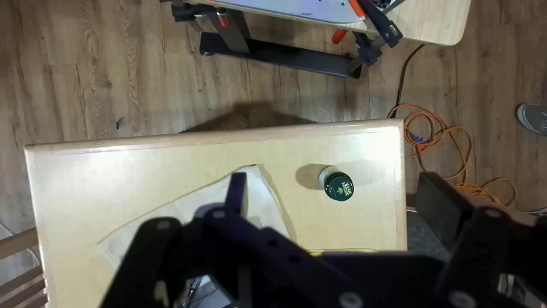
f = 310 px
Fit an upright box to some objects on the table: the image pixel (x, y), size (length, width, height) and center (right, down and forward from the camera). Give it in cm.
green-lidded spice jar: [337, 185]; [5.3, 4.6, 7.6]; [11.4, 5.3, 58.1] cm

